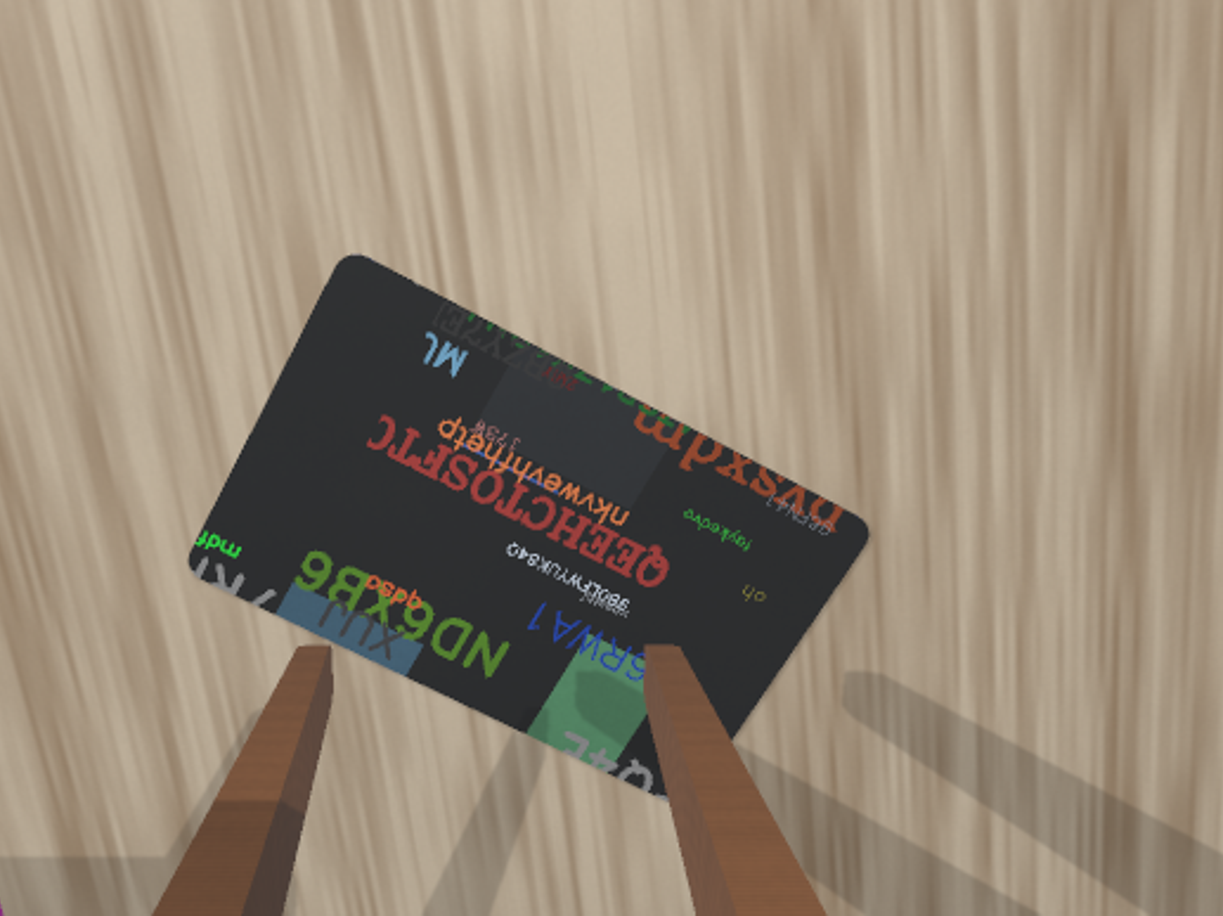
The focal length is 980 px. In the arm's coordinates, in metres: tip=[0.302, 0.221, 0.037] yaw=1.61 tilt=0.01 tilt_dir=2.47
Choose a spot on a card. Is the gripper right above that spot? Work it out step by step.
Card: at (514, 526)
Where the gripper would land: (486, 549)
Error right in the image ≈ 0.004 m
Error up in the image ≈ 0.003 m
Image right, in the arm's axes = (cos(yaw), sin(yaw)) = (cos(1.61), sin(1.61)) = (-0.039, 0.999)
Image up, in the arm's axes = (-sin(yaw), cos(yaw)) = (-0.999, -0.039)
Move = error right × image right + error up × image up = 0.004 × (-0.039, 0.999) + 0.003 × (-0.999, -0.039) = (-0.003, 0.004) m
Goal = tip + move = (0.302, 0.221) + (-0.003, 0.004) = (0.299, 0.225) m
Length of the move = √((-0.003)² + 0.004²) = 0.005 m
Lined up (within 0.02 m)? 0.005 < 0.02, so yes
